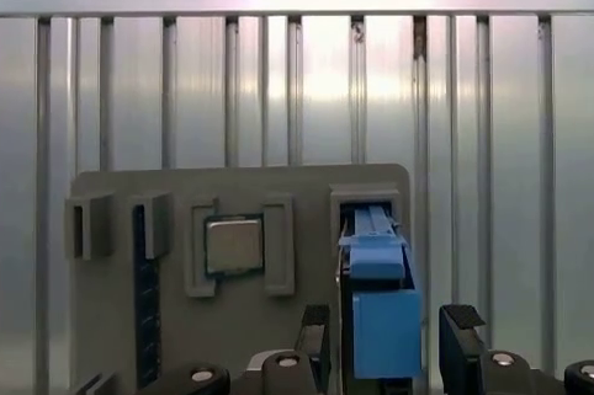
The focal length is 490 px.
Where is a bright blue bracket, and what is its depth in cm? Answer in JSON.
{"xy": [387, 314], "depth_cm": 14.8}
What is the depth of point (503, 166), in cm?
31.1
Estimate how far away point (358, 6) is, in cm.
31.0
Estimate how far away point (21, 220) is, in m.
0.306
